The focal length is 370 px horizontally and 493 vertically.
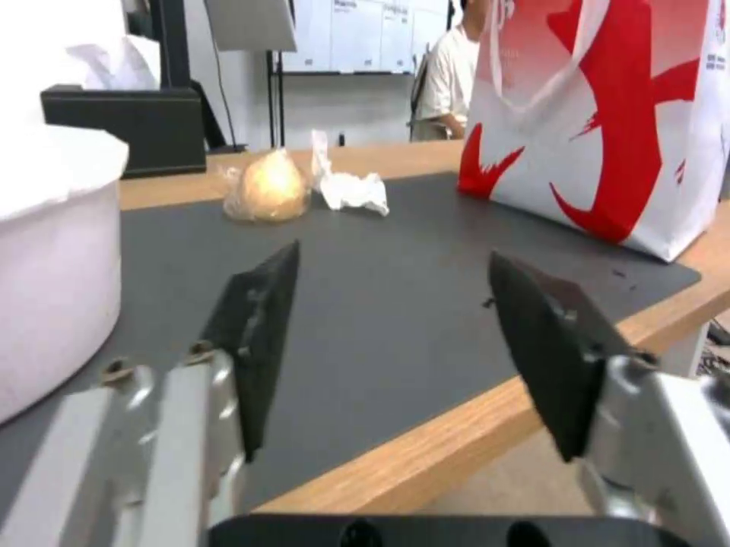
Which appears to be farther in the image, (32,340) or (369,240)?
(369,240)

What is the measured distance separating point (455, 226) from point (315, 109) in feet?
9.313

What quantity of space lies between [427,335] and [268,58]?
2592 millimetres

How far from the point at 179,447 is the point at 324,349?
197 millimetres

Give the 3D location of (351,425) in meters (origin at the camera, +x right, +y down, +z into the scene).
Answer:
(-0.007, 0.066, 0.216)

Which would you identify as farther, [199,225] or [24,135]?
[199,225]

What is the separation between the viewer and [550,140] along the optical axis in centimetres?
43.6

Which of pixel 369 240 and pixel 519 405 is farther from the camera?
pixel 369 240

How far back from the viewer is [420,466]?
198 mm

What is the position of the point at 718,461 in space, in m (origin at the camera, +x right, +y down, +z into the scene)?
(0.065, 0.026, 0.067)

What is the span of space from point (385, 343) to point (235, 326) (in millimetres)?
185

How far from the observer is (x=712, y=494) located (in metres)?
0.063

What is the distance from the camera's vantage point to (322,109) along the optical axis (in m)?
3.105

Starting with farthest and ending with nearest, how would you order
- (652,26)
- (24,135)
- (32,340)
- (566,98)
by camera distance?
(566,98) → (652,26) → (24,135) → (32,340)

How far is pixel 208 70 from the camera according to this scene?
8.496 ft

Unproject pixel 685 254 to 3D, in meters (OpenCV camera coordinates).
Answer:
(0.380, -0.018, 0.430)

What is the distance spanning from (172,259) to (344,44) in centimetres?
288.0

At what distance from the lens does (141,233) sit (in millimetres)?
407

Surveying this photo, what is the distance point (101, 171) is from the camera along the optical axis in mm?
214

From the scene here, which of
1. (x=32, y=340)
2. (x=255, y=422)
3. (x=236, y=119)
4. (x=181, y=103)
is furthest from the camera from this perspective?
(x=236, y=119)

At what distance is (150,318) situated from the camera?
285mm

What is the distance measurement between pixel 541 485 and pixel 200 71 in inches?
106.58

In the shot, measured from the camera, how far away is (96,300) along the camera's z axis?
234 millimetres
